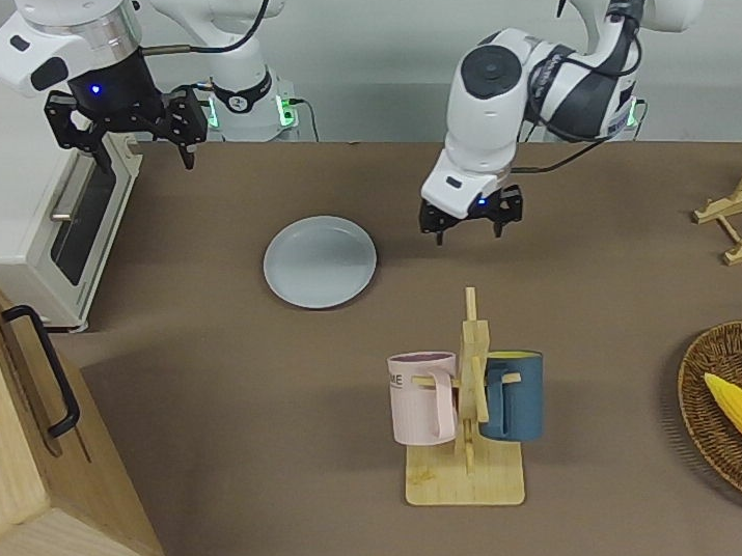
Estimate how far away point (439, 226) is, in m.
0.938
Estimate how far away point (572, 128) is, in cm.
75.2
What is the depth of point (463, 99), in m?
0.705
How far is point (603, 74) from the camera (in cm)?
73.7
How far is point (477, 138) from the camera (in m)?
0.738
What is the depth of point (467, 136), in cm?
74.1
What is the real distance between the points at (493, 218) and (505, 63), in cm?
28.3
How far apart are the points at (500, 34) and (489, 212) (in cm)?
25.1
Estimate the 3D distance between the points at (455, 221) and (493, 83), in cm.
27.2
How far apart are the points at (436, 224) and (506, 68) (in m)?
0.305
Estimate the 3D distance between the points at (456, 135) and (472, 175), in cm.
6.3
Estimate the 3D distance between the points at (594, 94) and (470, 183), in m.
0.179
